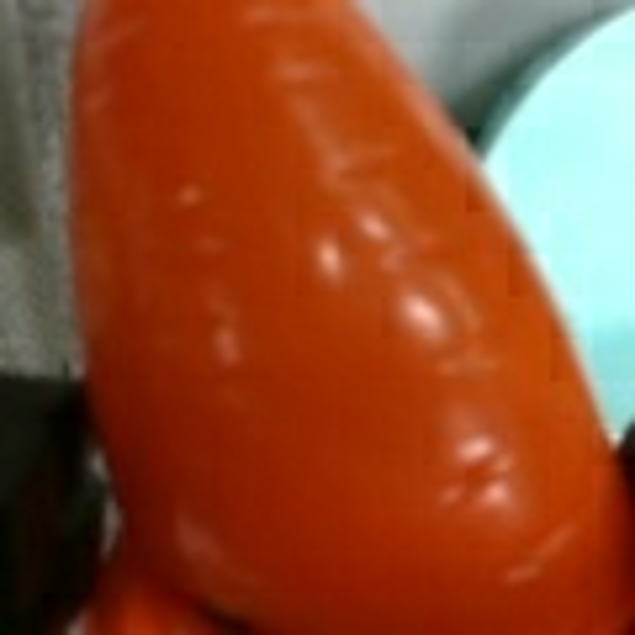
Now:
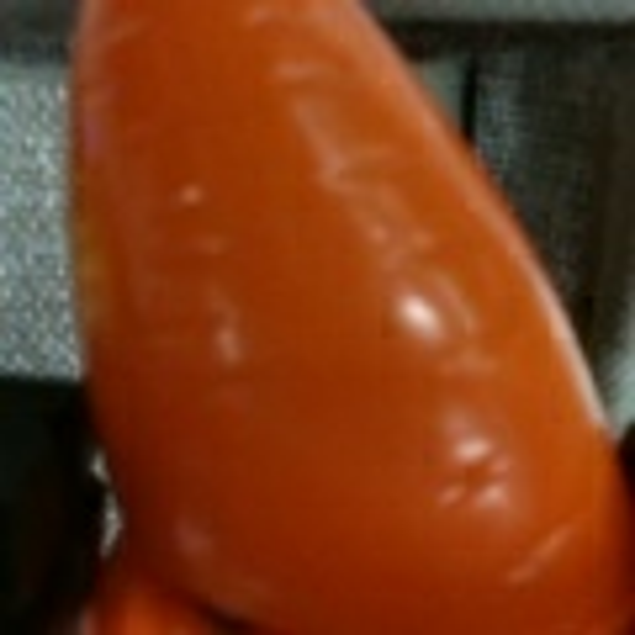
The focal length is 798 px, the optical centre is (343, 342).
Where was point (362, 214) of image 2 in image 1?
moved
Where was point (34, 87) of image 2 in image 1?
out of view
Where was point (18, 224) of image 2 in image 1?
out of view
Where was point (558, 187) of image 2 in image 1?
hidden
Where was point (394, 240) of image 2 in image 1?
moved
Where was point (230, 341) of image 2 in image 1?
moved
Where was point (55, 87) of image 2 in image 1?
out of view
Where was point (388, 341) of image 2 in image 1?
moved
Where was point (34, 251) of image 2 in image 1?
out of view
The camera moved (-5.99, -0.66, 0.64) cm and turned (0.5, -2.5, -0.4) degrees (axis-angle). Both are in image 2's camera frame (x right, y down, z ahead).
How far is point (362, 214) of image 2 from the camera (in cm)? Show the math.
In image 1: it moved, so can't triangulate
Depth by eye ≈ 5.4 cm
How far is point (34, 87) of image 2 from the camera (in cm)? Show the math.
In image 1: out of view, so can't triangulate
Depth by eye ≈ 23.9 cm
